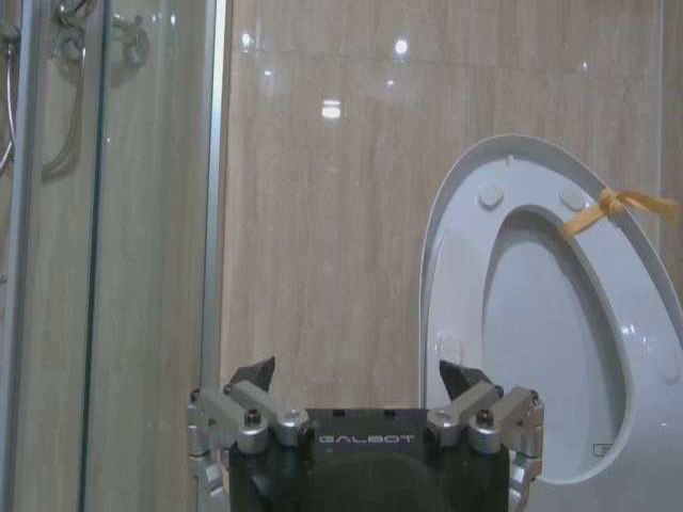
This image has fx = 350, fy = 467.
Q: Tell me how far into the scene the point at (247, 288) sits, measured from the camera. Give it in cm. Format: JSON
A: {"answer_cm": 79.0}
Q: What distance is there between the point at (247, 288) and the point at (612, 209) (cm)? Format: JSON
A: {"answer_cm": 70.0}
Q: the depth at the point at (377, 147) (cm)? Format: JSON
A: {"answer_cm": 83.1}
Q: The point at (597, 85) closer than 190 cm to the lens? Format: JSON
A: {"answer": true}
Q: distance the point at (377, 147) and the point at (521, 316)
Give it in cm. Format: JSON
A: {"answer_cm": 43.8}
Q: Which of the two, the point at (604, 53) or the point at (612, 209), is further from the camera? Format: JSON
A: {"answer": "point at (604, 53)"}
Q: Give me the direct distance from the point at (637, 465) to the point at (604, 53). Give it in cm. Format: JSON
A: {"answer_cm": 76.7}
